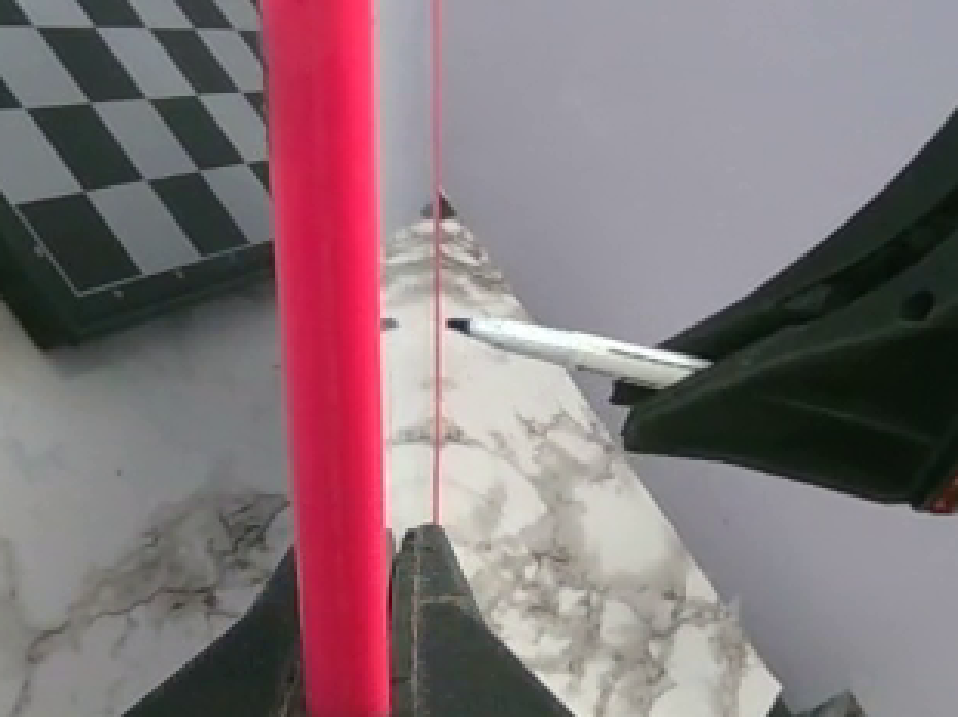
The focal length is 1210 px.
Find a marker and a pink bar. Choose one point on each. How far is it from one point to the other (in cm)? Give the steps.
Marker: at (579, 350), depth ≈ 30.8 cm
Pink bar: at (316, 118), depth ≈ 7.0 cm
Offset across the image ≈ 4.5 cm
Depth offset = 30.8 - 7.0 = 23.8 cm
Straight-line distance = √(offset across the image² + depth offset²) = √(4.5² + 23.8²) = 24.2 cm
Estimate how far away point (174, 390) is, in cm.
42.0
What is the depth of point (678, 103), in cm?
69.1
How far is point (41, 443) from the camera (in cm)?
36.0
